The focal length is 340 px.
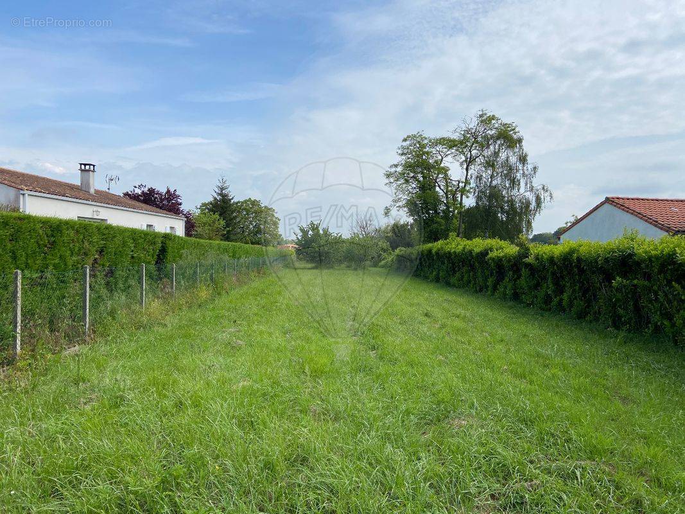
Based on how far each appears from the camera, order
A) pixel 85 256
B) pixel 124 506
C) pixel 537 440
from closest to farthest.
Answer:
1. pixel 124 506
2. pixel 537 440
3. pixel 85 256

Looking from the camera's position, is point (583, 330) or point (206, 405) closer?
point (206, 405)

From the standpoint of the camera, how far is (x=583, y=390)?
398 centimetres

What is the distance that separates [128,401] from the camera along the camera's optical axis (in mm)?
3307

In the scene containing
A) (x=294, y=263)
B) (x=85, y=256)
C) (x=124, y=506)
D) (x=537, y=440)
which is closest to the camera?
(x=124, y=506)

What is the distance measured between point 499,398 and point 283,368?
2579 millimetres

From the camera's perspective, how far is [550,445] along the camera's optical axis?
111 inches

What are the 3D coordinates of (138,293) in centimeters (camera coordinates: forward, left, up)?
(765, 463, -84)

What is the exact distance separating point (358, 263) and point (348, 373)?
5.20 feet

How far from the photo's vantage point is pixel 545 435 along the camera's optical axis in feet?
9.57

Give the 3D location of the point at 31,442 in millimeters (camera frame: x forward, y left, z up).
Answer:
(2627, 2430, -1448)

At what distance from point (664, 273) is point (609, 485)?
5.67 m

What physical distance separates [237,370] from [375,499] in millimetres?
2552

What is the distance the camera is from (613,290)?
729 cm

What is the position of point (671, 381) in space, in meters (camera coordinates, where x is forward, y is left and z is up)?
(4.38, -4.30, -1.62)

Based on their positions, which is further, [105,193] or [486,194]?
[486,194]

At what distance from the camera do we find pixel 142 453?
249 cm

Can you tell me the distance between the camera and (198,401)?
3.31 m

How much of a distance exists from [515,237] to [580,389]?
96.8ft

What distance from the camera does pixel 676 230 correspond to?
563 inches

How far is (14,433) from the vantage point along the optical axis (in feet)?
8.97

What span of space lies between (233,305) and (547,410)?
7534 millimetres

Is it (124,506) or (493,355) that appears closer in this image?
(124,506)
